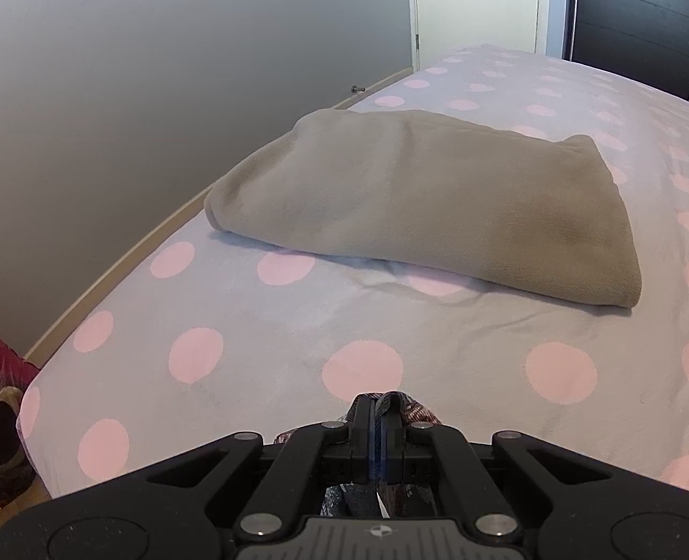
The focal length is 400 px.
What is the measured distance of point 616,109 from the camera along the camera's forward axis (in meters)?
0.764

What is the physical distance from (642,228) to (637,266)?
162 mm

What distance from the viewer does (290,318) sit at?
1.366ft

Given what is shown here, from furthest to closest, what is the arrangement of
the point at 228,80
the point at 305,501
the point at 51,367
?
1. the point at 228,80
2. the point at 51,367
3. the point at 305,501

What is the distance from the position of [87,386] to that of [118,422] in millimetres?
82

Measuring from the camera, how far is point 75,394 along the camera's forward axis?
1.274ft

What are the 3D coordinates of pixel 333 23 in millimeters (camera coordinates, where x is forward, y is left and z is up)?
(1650, 84, 1244)

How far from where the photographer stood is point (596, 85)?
89.6 cm

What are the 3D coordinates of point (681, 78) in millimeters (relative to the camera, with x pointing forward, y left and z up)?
(1364, -1764, 1162)

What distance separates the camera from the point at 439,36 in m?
2.106

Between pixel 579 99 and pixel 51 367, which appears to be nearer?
pixel 51 367

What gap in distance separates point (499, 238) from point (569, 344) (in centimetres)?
12.8

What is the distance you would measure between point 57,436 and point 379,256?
0.433 meters

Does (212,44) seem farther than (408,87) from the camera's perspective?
Yes

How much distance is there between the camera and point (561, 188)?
1.298 ft

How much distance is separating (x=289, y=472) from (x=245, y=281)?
0.407 meters

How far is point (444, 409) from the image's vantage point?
0.318 metres

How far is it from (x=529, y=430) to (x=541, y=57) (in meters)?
1.327

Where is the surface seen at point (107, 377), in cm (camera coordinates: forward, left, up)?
(40.0, 28.2, -10.7)

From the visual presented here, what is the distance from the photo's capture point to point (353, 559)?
49mm

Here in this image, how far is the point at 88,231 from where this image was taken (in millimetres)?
1176

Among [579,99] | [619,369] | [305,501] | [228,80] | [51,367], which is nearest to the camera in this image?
[305,501]

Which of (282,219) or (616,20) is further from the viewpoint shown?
(616,20)
